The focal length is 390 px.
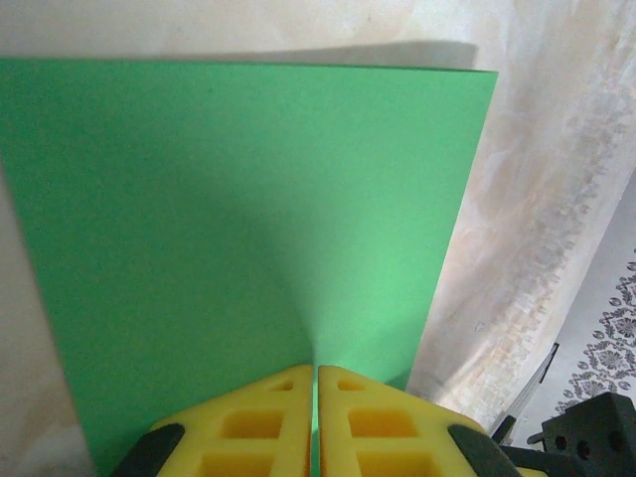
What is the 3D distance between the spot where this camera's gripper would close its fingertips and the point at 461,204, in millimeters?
73

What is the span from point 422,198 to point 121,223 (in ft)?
0.234

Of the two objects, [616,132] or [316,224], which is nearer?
[316,224]

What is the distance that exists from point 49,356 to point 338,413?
4.5cm

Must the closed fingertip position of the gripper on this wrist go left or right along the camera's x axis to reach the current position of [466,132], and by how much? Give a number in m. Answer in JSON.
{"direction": "right", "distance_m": 0.039}

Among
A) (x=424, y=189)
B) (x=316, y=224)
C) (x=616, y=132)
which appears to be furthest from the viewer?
(x=616, y=132)

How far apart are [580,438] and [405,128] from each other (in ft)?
0.478

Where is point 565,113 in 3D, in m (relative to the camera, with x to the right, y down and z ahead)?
(0.113, -0.057, 0.172)

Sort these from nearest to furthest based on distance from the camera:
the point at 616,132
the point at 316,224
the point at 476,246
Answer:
the point at 316,224 → the point at 476,246 → the point at 616,132

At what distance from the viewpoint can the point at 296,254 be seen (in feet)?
0.237

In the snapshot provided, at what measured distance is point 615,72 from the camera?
21.1cm

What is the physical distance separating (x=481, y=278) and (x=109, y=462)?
6.10 inches

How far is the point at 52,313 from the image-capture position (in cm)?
4.6

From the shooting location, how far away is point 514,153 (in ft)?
0.467

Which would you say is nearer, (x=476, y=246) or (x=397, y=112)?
(x=397, y=112)

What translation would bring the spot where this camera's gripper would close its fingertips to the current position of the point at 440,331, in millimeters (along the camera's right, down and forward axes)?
(52, 2, 64)

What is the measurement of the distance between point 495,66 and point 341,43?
0.064 metres

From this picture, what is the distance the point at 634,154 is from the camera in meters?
0.426

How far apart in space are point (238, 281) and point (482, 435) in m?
0.046

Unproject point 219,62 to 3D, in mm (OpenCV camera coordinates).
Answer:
(-12, -23, 49)

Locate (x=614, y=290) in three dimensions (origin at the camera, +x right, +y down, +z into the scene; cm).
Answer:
(44.9, 7.2, 57.2)

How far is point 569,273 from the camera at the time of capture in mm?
396

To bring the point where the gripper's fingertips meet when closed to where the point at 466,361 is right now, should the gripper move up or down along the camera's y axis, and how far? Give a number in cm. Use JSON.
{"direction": "down", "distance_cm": 3.1}

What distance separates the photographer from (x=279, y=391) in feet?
0.252

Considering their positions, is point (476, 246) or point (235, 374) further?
point (476, 246)

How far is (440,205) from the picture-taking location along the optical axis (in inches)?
4.14

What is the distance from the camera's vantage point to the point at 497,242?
16.9cm
